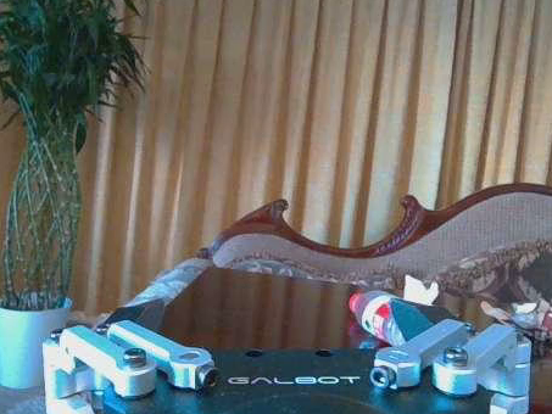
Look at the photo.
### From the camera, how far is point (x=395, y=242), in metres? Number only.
2.1

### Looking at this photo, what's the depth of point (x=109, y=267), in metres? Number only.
2.7

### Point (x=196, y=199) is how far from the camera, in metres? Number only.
2.7

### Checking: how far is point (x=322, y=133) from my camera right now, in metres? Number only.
2.6

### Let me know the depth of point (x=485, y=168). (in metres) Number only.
2.7

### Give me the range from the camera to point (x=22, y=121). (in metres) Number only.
2.6

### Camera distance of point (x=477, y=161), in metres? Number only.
2.6

